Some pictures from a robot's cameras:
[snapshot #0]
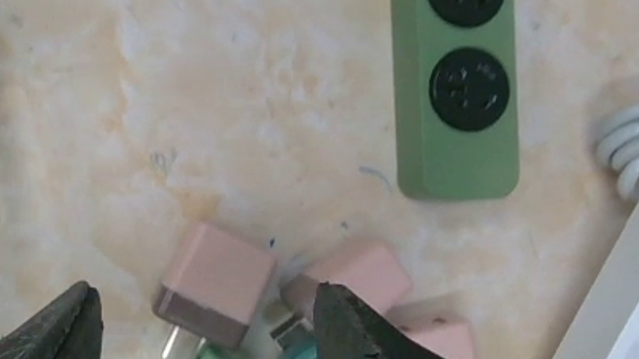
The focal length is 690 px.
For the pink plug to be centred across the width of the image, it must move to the right.
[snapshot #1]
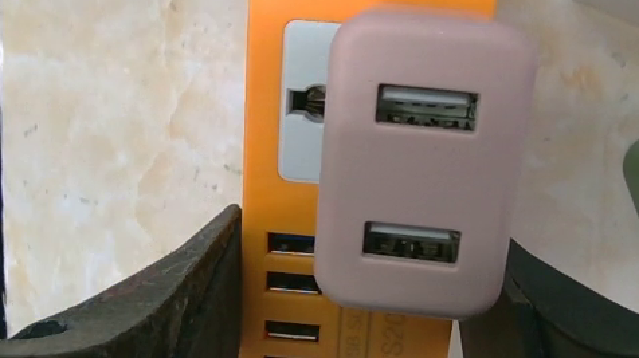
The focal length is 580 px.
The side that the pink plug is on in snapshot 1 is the right.
